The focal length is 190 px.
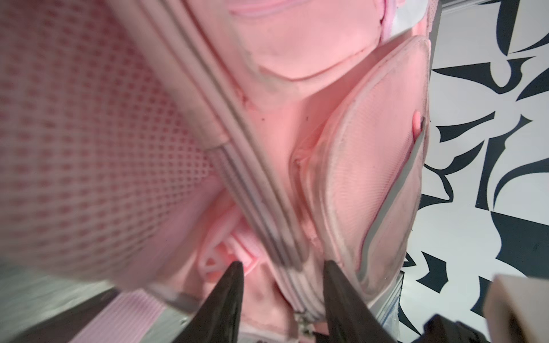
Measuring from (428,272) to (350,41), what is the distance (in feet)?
2.373

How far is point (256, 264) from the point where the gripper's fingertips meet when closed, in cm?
2.0

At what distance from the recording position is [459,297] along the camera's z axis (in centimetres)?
52.6

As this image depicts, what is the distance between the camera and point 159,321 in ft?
0.334

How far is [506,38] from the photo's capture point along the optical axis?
426 mm

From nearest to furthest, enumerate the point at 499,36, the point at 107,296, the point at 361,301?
1. the point at 361,301
2. the point at 107,296
3. the point at 499,36

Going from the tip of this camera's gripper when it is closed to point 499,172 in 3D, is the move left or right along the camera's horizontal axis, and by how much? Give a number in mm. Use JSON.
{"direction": "right", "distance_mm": 518}

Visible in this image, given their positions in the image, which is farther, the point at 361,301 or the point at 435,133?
the point at 435,133

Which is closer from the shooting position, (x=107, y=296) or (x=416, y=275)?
(x=107, y=296)

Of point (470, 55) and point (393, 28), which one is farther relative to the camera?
point (470, 55)

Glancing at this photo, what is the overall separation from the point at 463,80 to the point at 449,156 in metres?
0.181

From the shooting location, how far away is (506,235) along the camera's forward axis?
45.2 cm

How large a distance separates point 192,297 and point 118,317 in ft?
0.113

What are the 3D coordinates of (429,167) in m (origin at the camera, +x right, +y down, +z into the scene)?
(0.426, 0.008, 0.549)

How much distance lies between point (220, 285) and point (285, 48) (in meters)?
0.087

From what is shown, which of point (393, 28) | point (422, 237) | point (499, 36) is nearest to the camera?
point (393, 28)

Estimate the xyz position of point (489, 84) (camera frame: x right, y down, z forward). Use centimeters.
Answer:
(49.3, -17.6, 45.2)

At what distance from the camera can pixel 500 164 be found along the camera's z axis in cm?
45.1

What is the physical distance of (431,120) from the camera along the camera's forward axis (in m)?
0.536

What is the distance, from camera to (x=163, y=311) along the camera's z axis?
10.3cm

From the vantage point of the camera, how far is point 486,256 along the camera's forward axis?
18.89 inches

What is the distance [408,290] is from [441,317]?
0.666m

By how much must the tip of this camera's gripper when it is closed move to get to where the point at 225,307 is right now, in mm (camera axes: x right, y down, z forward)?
(-19, -2, -25)

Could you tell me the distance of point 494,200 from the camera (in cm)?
46.1

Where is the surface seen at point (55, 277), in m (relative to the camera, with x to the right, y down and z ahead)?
(-0.084, 0.040, 0.072)

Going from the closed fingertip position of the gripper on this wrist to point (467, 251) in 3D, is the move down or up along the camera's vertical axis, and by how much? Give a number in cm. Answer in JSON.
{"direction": "down", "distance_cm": 16.4}

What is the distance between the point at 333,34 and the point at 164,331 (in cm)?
16.3
